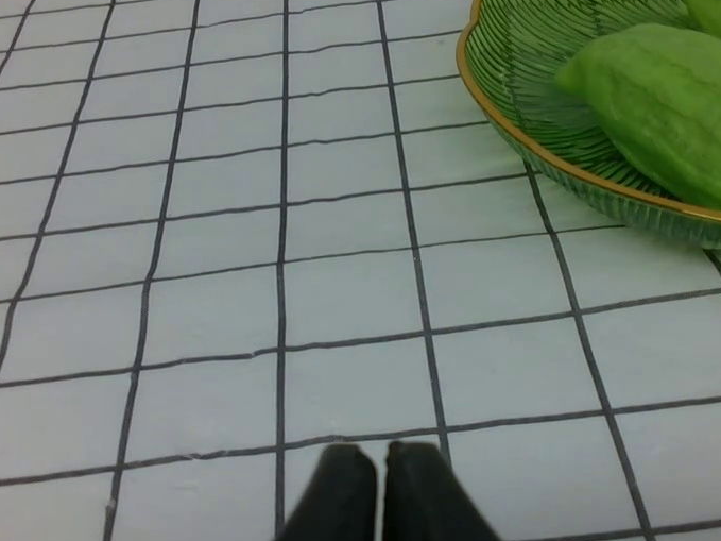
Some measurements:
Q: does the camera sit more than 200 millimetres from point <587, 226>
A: Yes.
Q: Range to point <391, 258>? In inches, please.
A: 13.4 inches.
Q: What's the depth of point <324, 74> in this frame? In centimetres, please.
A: 44.4 centimetres.
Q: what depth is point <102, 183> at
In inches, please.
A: 15.6 inches.
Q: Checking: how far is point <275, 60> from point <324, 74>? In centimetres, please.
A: 3.0 centimetres.
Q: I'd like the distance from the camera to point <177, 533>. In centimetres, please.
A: 26.5 centimetres.
